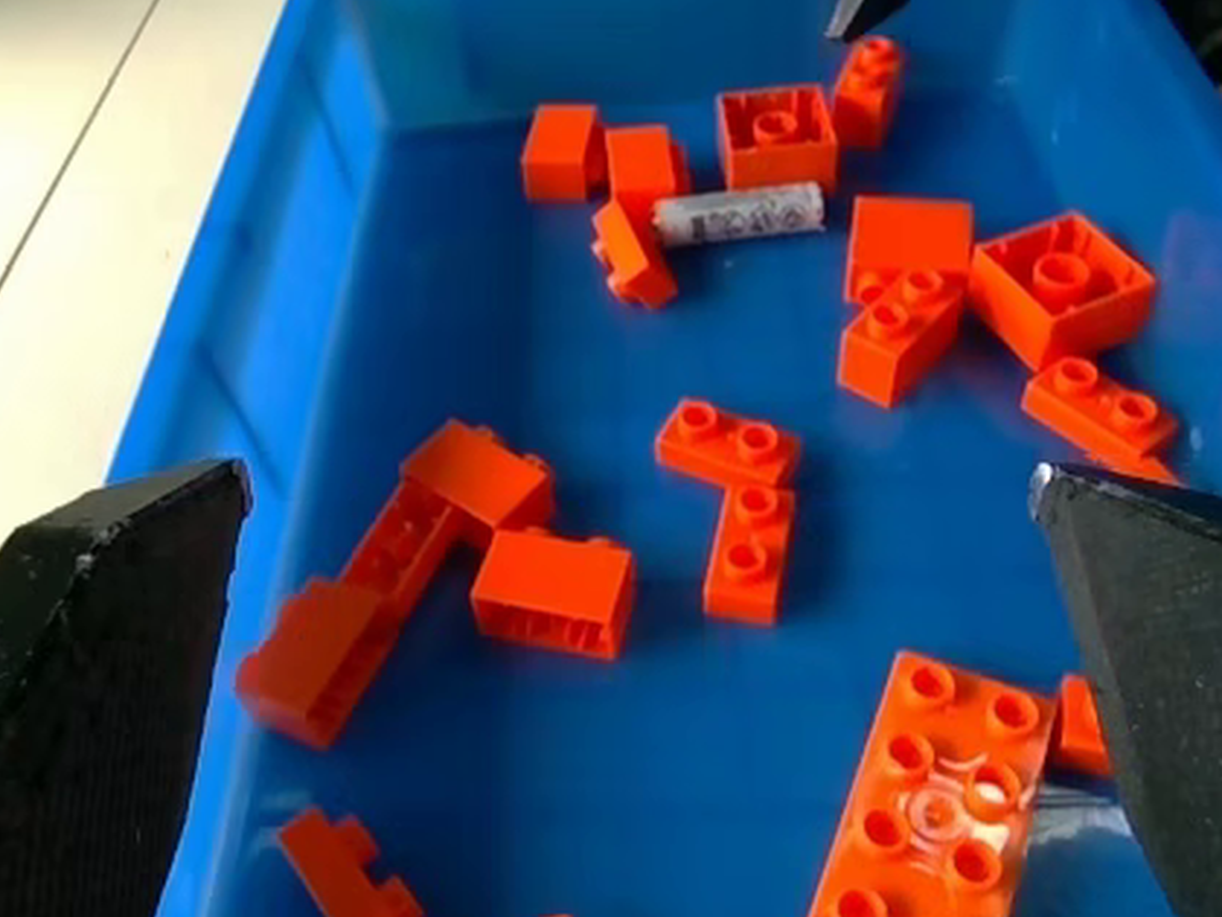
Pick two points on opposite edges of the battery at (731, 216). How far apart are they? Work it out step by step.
Physical size ≈ 4.4 cm
Endpoints: (653, 224), (823, 207)
Apparent size = √((823 − 653)² + (224 − 207)²) = 171 px
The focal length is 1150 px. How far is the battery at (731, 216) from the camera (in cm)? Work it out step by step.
Distance = focal length × physical size ÷ apparent size = 1150 × 4.4 ÷ 171 = 29.6 cm
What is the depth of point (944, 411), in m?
0.258
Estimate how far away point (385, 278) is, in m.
0.309
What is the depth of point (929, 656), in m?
0.216
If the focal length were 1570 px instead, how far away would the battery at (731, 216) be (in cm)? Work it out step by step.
Distance = focal length × physical size ÷ apparent size = 1570 × 4.4 ÷ 171 = 40.4 cm
